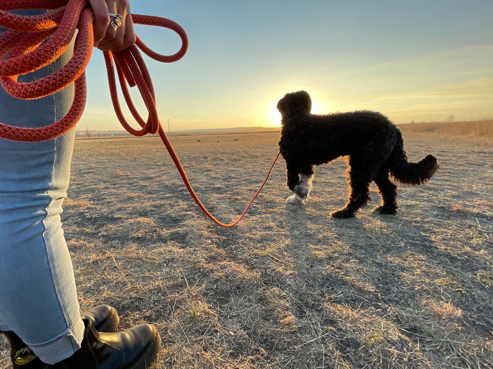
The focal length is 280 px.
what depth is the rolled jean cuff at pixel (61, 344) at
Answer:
About 67 cm.
